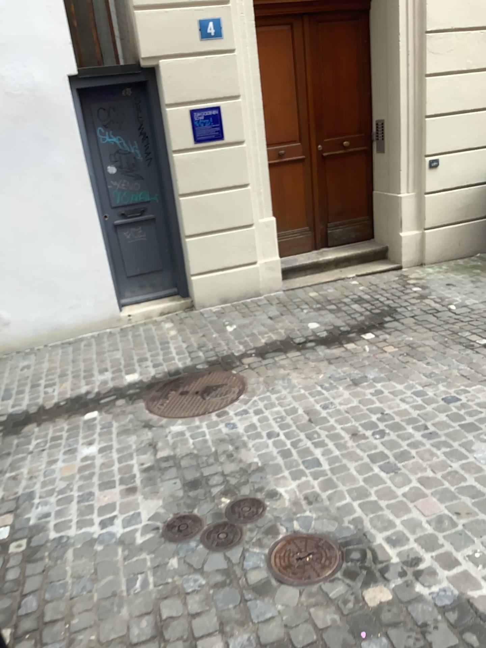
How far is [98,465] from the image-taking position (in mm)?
3006

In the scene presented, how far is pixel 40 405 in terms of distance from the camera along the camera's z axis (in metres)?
3.90

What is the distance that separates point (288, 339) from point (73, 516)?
226cm

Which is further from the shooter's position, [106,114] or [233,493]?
[106,114]

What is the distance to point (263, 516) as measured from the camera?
240cm

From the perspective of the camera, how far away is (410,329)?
14.0ft

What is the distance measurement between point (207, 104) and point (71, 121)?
3.86ft

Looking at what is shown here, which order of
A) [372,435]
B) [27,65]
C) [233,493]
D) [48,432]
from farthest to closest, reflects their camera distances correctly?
[27,65], [48,432], [372,435], [233,493]

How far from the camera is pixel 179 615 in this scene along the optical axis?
194 centimetres

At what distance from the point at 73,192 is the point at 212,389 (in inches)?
85.6

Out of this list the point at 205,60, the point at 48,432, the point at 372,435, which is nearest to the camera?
the point at 372,435

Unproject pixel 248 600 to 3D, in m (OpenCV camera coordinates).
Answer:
(0.02, 1.02, 1.96)

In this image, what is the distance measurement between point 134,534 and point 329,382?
1.67m

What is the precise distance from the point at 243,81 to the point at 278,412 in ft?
10.3

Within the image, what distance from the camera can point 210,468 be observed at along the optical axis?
9.26 feet

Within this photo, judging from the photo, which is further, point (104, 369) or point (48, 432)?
point (104, 369)

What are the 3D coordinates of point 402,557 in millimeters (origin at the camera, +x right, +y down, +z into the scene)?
(607, 907, 2053)

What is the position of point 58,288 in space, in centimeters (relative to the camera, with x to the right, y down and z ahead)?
(-165, -25, 488)

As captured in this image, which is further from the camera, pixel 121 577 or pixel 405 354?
pixel 405 354

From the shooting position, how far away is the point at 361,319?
15.1 feet

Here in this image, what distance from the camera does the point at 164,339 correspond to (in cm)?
471

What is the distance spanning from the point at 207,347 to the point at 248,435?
147cm

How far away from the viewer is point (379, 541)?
2.14 meters
